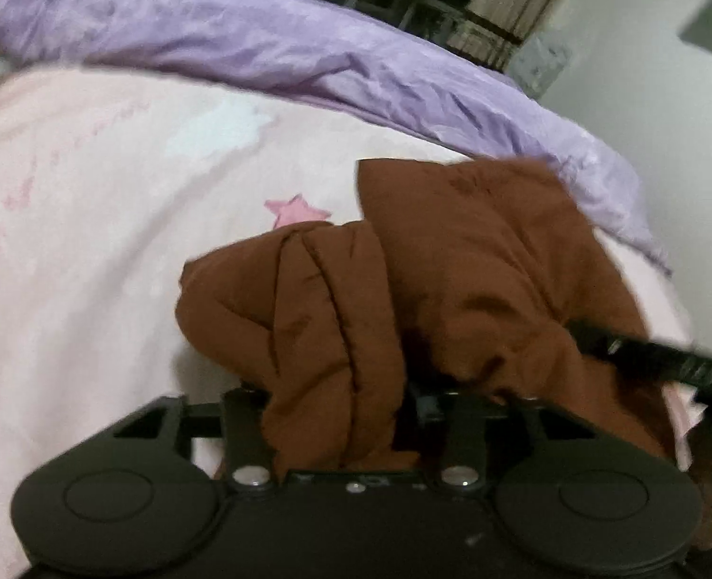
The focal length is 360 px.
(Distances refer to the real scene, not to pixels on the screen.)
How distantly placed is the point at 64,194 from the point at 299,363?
20.0 cm

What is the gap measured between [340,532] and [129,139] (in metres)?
0.287

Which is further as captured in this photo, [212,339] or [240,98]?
[240,98]

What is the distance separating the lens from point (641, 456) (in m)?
0.052

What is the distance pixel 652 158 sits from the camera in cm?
116.9

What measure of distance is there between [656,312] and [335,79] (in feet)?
1.908

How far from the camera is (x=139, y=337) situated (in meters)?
0.138

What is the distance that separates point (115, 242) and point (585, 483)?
0.215 metres

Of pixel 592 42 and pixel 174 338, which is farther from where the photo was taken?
pixel 592 42

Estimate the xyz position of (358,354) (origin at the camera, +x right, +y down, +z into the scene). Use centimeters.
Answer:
(0.1, 1.7, 9.5)

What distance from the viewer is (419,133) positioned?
0.448m

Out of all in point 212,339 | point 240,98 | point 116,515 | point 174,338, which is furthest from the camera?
point 240,98

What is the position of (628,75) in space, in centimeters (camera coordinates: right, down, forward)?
(148.5, -118.7, 125.8)

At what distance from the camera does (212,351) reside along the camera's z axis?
0.102 m

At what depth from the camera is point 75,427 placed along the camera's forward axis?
10.0 centimetres

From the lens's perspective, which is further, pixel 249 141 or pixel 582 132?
pixel 582 132

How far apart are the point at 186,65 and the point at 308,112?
18.9 cm

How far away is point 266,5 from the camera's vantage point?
0.481m

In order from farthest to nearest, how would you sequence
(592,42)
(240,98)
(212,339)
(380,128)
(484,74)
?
1. (592,42)
2. (484,74)
3. (380,128)
4. (240,98)
5. (212,339)

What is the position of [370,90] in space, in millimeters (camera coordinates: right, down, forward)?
(19, -269, 433)

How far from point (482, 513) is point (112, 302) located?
0.168m

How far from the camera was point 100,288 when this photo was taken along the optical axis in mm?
142

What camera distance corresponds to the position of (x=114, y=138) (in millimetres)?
212
